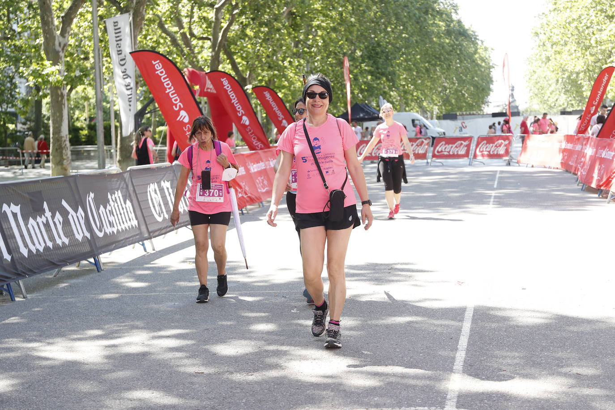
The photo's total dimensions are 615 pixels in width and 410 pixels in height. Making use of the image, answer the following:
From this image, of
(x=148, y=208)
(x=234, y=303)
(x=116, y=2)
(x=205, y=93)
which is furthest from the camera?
(x=116, y=2)

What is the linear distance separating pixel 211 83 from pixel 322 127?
51.4ft

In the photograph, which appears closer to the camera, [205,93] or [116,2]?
[205,93]

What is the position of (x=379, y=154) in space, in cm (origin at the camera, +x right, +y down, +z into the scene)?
(123, -87, 1391)

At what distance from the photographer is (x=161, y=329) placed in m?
6.67

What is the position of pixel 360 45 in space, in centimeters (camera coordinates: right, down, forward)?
(268, -811, 4141)

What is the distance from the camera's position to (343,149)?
588 cm

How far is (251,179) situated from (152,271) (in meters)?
7.58

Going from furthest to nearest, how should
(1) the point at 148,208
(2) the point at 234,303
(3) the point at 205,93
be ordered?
(3) the point at 205,93 > (1) the point at 148,208 > (2) the point at 234,303

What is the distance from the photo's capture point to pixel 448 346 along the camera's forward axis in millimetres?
5773

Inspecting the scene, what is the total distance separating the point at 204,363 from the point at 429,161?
95.8ft

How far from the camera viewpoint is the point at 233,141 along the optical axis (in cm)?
2153

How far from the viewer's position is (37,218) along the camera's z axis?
8.73m

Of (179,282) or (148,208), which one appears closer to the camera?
(179,282)

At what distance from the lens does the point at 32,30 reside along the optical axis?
31.5 metres

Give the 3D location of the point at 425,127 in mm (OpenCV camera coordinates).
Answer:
(7867, -5131, 53969)

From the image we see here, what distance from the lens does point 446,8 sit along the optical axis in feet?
187

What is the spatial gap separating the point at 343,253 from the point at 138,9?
796 inches

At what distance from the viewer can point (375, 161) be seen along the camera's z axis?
1449 inches

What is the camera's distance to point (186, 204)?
13.2m

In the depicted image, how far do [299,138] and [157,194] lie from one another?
652cm

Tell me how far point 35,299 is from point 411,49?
4123cm

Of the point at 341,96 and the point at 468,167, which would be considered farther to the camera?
the point at 341,96
